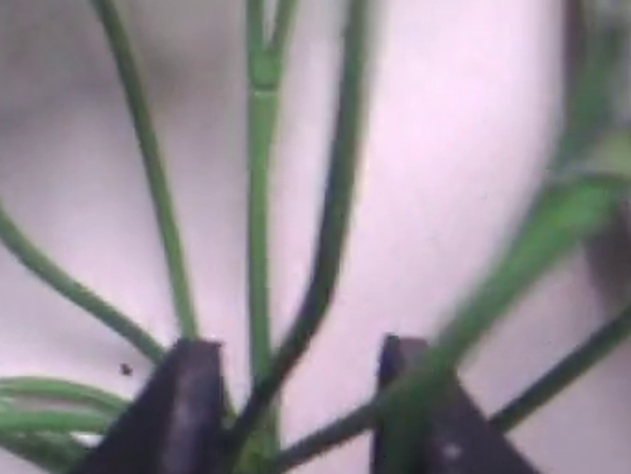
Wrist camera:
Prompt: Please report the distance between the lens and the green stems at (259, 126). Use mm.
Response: about 157 mm

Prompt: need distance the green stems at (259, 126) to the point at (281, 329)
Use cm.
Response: about 3.6 cm

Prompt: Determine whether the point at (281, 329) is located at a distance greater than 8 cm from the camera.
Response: yes

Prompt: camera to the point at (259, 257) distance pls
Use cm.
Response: about 15.8 cm

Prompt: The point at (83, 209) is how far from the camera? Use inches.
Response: about 6.0 in

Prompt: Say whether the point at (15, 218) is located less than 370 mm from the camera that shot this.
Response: yes

